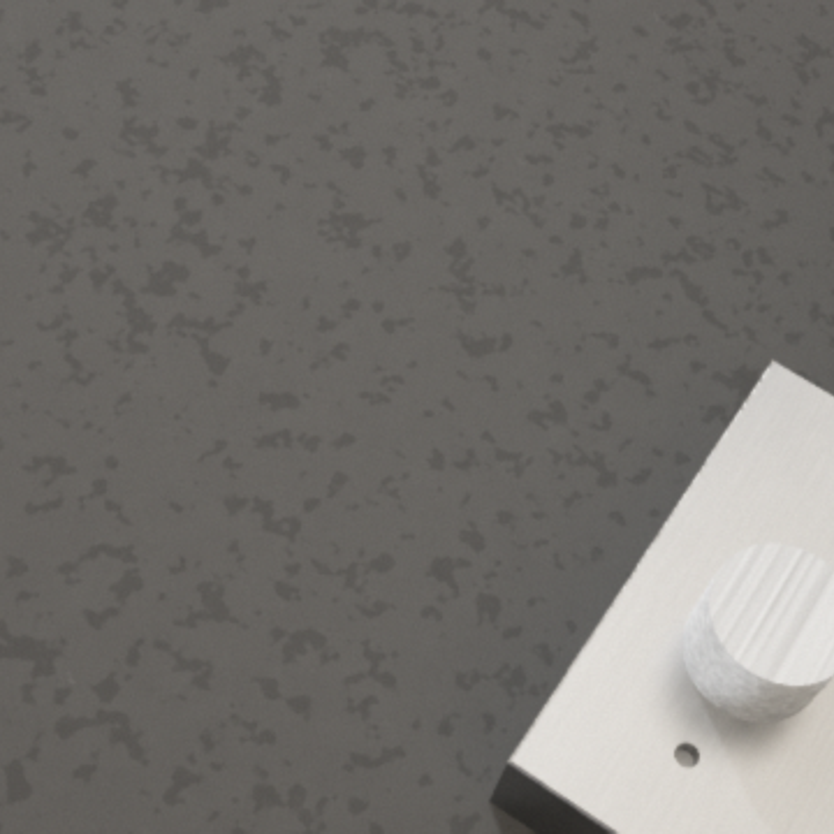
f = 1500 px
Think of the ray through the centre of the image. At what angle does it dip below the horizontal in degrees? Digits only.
58
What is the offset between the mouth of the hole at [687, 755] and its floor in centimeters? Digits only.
0.4
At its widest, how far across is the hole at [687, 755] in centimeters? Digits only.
0.4
